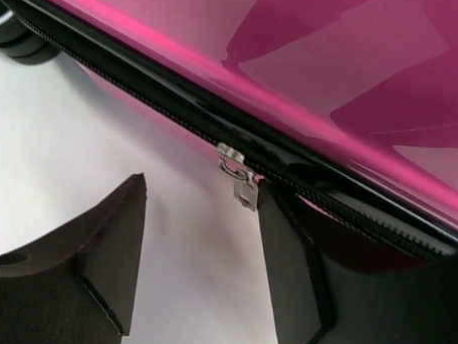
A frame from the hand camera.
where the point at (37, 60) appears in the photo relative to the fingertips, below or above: above
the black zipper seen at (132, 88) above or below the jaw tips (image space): above
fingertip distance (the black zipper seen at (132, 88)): 1.7 in
